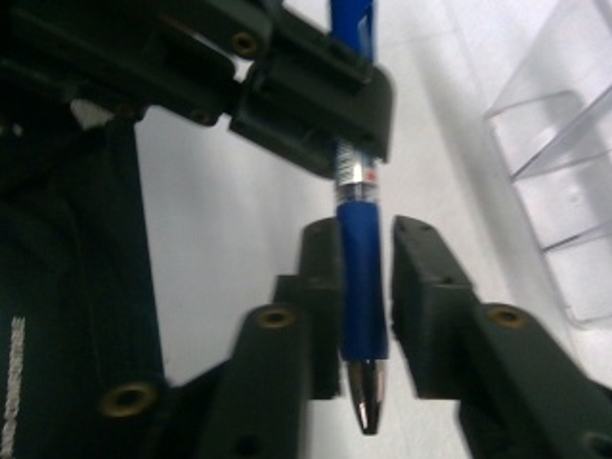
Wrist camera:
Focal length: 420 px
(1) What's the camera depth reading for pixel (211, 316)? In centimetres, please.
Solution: around 22 centimeters
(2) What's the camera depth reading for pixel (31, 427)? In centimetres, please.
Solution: around 21 centimeters
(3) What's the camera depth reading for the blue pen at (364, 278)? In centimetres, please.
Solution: around 9 centimeters
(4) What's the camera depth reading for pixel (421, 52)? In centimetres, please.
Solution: around 24 centimeters
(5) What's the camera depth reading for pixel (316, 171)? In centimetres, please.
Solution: around 12 centimeters
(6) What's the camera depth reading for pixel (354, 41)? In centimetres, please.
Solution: around 9 centimeters
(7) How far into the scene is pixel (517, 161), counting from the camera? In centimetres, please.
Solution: around 22 centimeters
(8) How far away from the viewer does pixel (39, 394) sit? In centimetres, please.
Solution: around 21 centimeters
